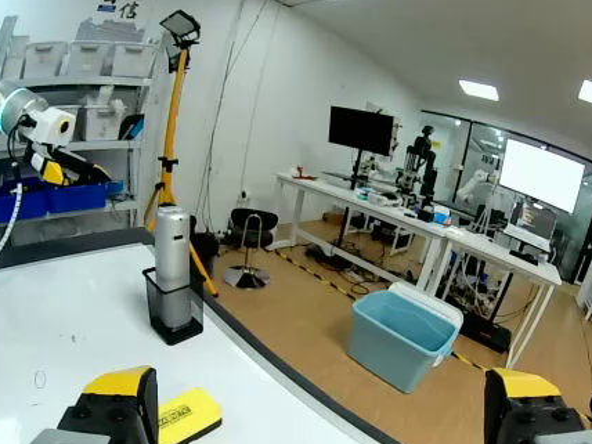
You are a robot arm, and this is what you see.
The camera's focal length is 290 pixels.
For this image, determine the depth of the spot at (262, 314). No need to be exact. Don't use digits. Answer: one hundred eighty-one centimetres
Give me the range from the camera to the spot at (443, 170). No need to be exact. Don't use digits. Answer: five hundred twenty-four centimetres
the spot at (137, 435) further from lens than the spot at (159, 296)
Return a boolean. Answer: false
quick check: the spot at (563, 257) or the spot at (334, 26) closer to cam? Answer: the spot at (334, 26)
